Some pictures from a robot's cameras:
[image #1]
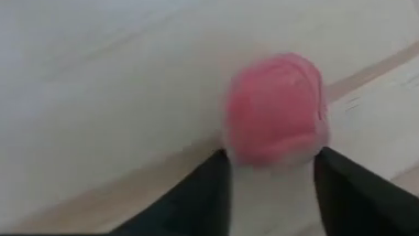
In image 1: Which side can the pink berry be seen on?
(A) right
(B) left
A

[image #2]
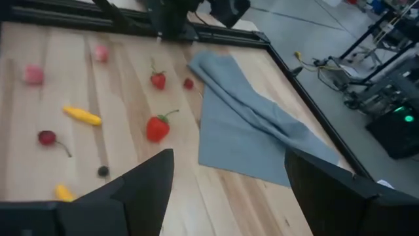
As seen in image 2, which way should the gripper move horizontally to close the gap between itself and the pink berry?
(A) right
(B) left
B

